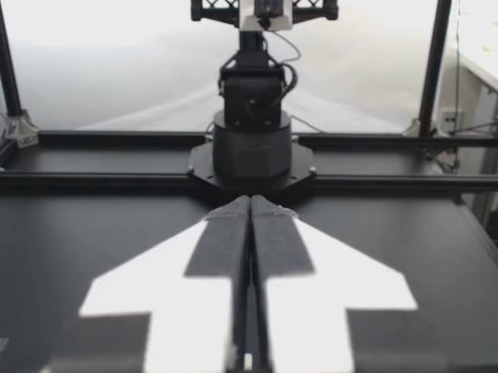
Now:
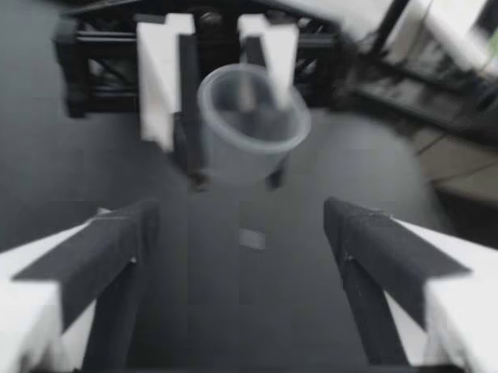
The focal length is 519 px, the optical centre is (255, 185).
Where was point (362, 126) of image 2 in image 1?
[428, 209]
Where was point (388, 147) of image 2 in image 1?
[456, 221]
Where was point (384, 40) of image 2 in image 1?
[428, 121]
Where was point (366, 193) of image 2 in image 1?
[443, 272]
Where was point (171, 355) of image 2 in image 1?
out of view
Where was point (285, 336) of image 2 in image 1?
out of view
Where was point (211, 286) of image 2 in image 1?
out of view
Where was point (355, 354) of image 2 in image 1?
out of view
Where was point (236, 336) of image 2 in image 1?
out of view
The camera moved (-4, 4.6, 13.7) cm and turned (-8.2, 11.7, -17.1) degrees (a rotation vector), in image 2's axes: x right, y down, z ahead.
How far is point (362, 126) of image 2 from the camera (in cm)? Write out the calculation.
In image 1: (428, 209)
Lens distortion: small
Corrected for the turn = (428, 209) rotated by (8.2, -11.7, 17.1) degrees = (314, 168)
Disparity in x = 314 − 362 = -48 px
Pixels from centre = 314 − 255 = 59 px
Depth = (focal length × move right − pixels from centre × move ahead) / disparity = (519 × (-4) − 59 × 13.7) / (-48) = (-2076 − 808.3) / (-48) = -2884.3 / (-48) = 60.1 cm
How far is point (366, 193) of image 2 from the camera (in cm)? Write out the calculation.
In image 1: (443, 272)
Lens distortion: small
Corrected for the turn = (443, 272) rotated by (8.2, -11.7, 17.1) degrees = (308, 228)
Disparity in x = 308 − 366 = -58 px
Pixels from centre = 308 − 255 = 53 px
Depth = (focal length × move right − pixels from centre × move ahead) / disparity = (519 × (-4) − 53 × 13.7) / (-58) = (-2076 − 726.1) / (-58) = -2802.1 / (-58) = 48.3 cm
